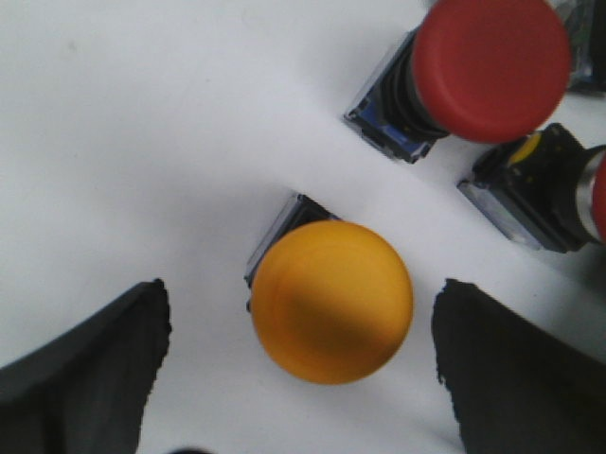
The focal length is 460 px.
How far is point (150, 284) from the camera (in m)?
0.114
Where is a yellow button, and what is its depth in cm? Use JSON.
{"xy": [331, 300], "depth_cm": 10.7}
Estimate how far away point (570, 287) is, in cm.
19.8
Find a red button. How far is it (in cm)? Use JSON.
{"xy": [490, 59], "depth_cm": 10.9}
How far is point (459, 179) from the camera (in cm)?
18.9
